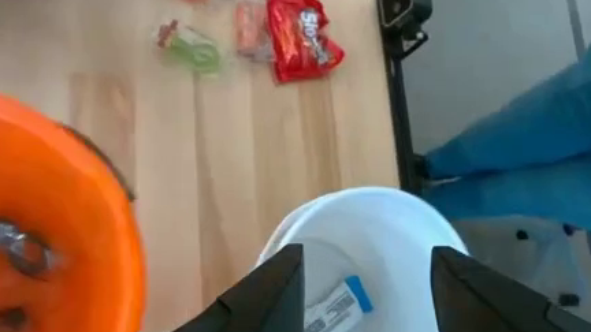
Pixel x=41, y=99 is at a depth of 0.320 m.
The 3D distance between pixel x=393, y=286 and pixel x=382, y=29 comes to 0.258 m.
The distance from the camera to pixel x=37, y=10 is 0.334 m.
From pixel x=41, y=99 to pixel x=379, y=41 it is 0.300 m.
Of pixel x=379, y=41 and pixel x=312, y=213, the camera is closer to pixel x=312, y=213.
